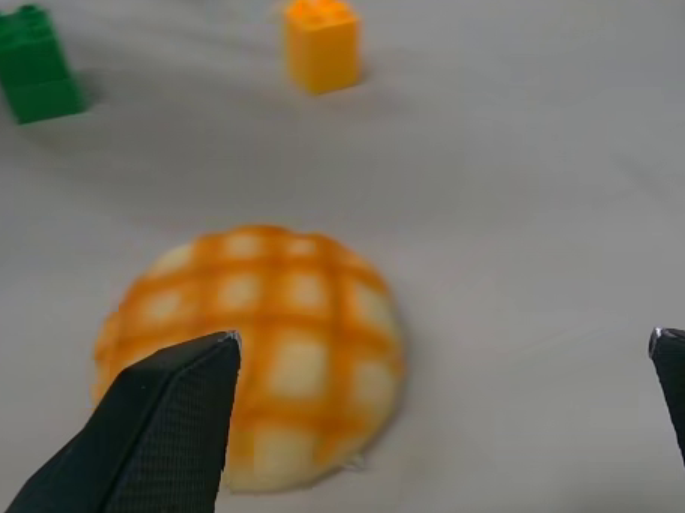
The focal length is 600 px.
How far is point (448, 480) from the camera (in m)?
0.181
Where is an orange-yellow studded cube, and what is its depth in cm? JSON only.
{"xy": [310, 306], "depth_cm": 17.7}
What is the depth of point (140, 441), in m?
0.064
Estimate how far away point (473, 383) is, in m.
0.203
